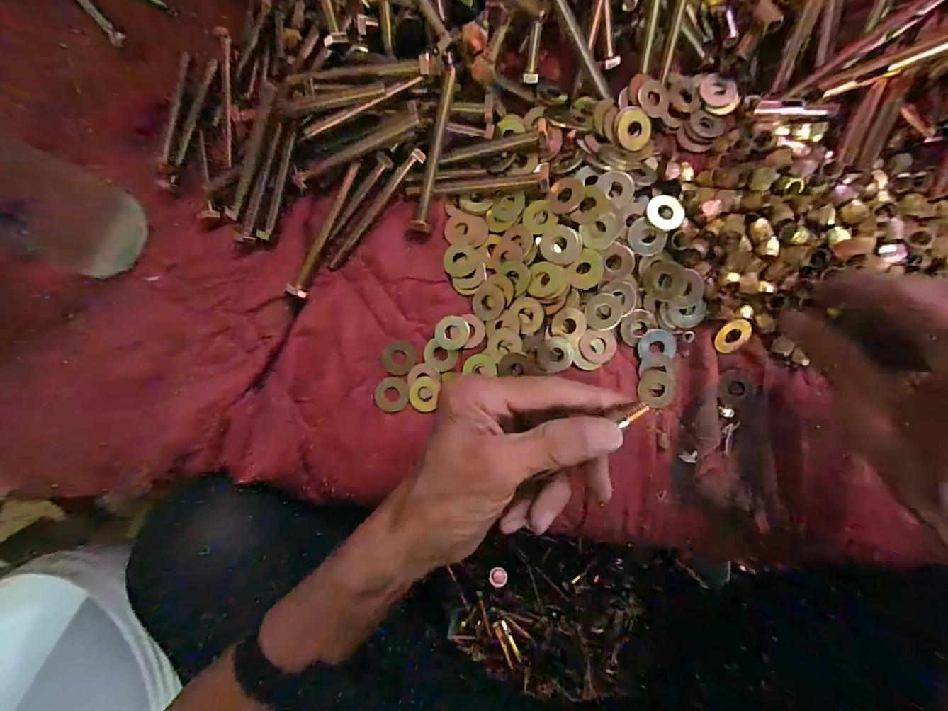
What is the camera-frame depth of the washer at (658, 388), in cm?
26.8
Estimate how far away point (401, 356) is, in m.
0.284
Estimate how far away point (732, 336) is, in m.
0.260
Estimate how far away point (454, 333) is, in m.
0.280
